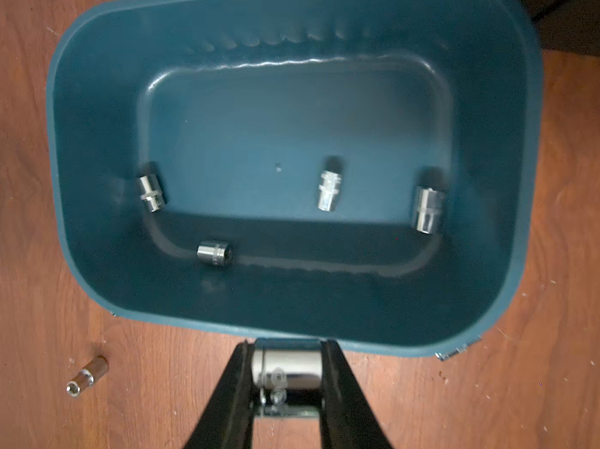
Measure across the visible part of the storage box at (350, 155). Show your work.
Real size ≈ 25.0 cm
Opposite edges: (49, 146), (536, 162)
Apparent size = √((536 - 49)² + (162 - 146)²) = 487 px
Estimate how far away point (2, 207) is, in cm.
26.2
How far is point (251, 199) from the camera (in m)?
0.210
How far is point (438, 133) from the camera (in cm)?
17.9
